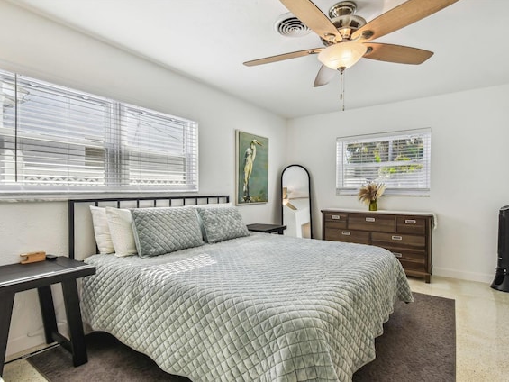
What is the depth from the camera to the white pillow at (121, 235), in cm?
235.7
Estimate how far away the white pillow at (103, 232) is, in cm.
239.8
